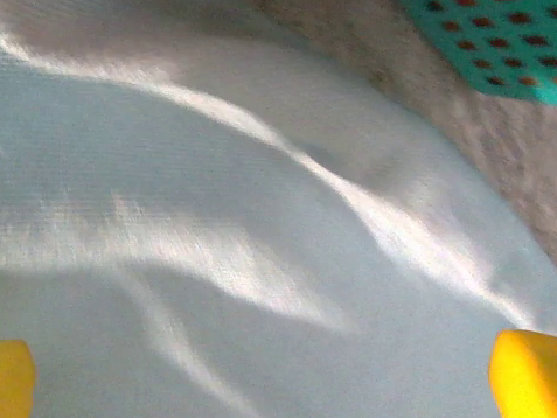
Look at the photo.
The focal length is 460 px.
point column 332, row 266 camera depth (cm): 17.0
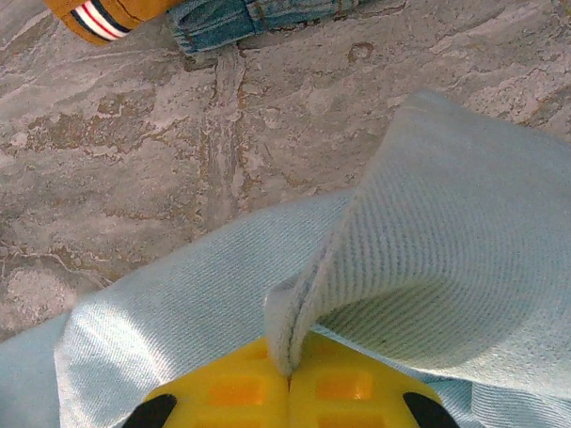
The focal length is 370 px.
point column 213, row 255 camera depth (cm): 15.0
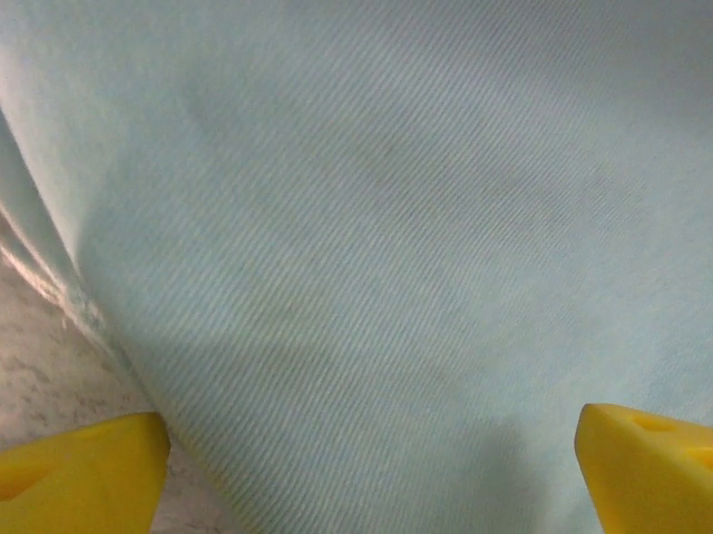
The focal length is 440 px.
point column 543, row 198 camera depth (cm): 12.0
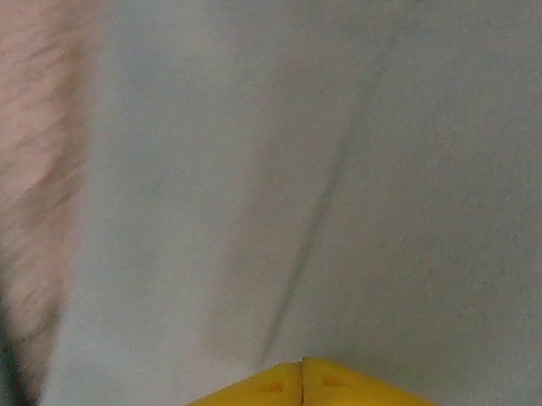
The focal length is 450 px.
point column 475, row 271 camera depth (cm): 8.0
